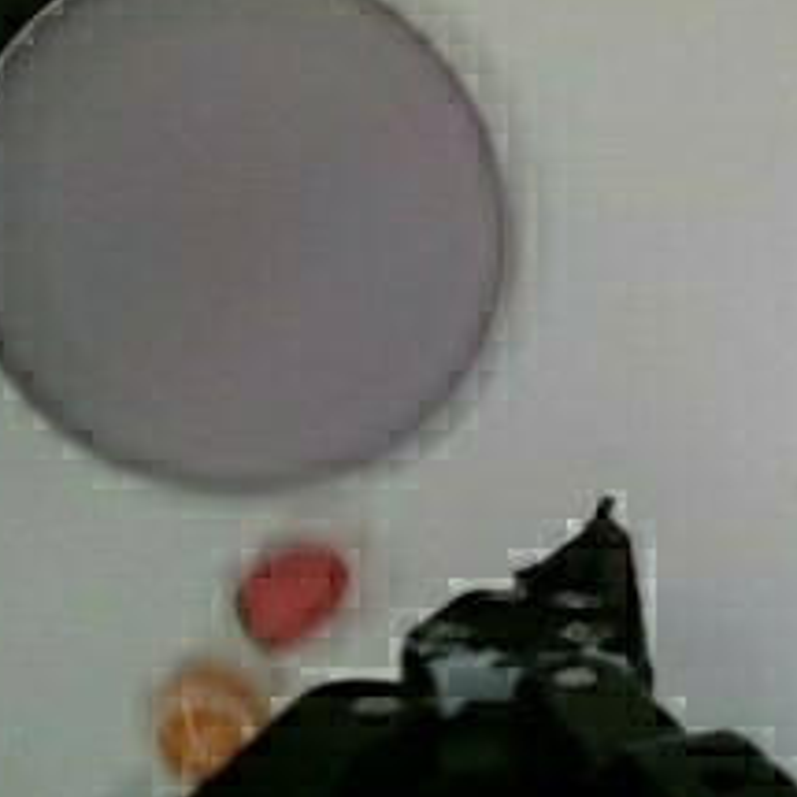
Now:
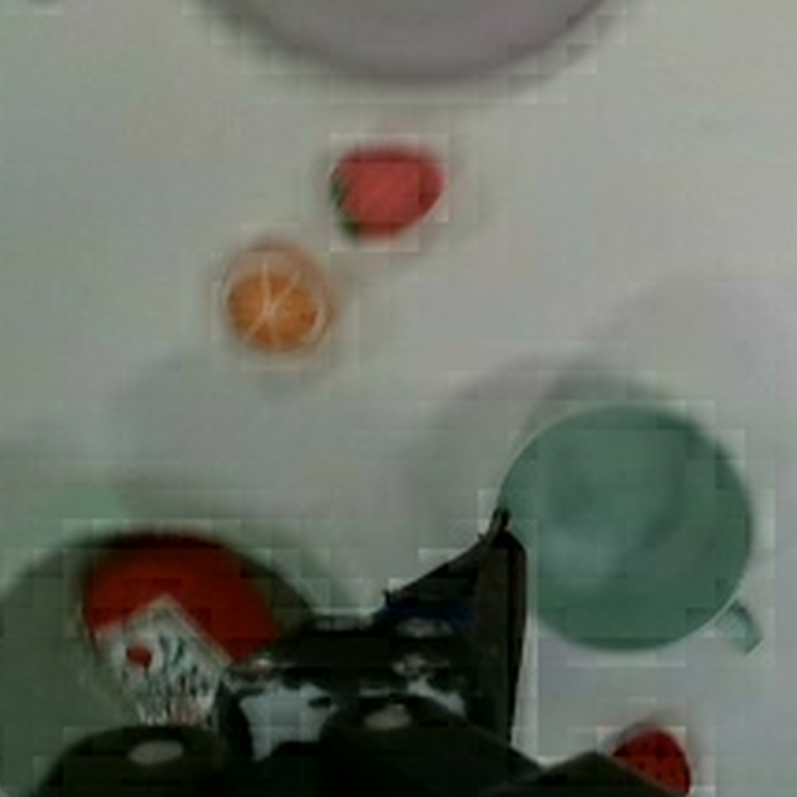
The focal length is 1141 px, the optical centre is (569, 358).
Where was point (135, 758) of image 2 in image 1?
on the gripper
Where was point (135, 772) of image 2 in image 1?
on the gripper
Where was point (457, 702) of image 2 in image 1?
on the gripper
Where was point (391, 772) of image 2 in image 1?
on the gripper
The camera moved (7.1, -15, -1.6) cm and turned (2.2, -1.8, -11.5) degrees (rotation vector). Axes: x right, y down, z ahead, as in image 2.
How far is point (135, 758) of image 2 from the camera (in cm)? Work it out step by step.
Same point in image 1: it moves with the camera, so can't triangulate
Depth ≈ 9.5 cm
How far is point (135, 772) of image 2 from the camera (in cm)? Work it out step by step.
Same point in image 1: it moves with the camera, so can't triangulate
Depth ≈ 9.3 cm
